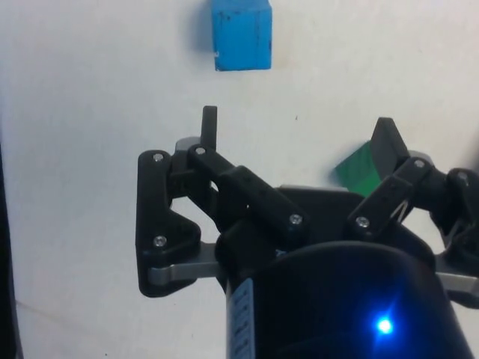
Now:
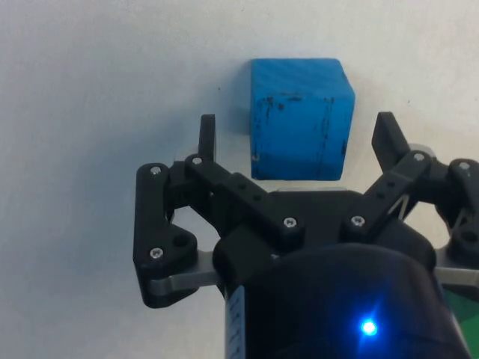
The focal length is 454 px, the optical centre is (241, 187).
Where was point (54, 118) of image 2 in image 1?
[84, 47]
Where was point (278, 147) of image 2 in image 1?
[229, 47]
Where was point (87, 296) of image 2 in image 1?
[107, 191]
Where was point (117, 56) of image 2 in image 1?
out of view
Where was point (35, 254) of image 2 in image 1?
[69, 157]
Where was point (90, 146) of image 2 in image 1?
[108, 68]
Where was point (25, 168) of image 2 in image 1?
[63, 87]
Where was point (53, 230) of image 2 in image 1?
[82, 136]
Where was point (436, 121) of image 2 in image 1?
[335, 37]
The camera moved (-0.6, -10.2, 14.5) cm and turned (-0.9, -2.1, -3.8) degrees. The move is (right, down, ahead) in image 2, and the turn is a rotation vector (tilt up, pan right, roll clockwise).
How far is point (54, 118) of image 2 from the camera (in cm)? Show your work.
Same point in image 1: (84, 47)
Lens distortion: small
Corrected for the turn = (84, 47) rotated by (0.9, 2.1, 3.8) degrees = (111, 31)
Parallax in y = 31 - 118 = -87 px
Pixels from centre = 31 - 187 = -156 px
Depth = (focal length × move down - pixels from centre × move ahead) / parallax = (454 × (-10.2) - (-156) × 14.5) / (-87) = (-4630.8 - (-2262)) / (-87) = -2368.8 / (-87) = 27.2 cm
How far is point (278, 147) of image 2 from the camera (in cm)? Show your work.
Same point in image 1: (229, 47)
Lens distortion: small
Corrected for the turn = (229, 47) rotated by (0.9, 2.1, 3.8) degrees = (255, 39)
Parallax in y = 39 - 147 = -108 px
Pixels from centre = 39 - 187 = -148 px
Depth = (focal length × move down - pixels from centre × move ahead) / parallax = (454 × (-10.2) - (-148) × 14.5) / (-108) = (-4630.8 - (-2146)) / (-108) = -2484.8 / (-108) = 23.0 cm
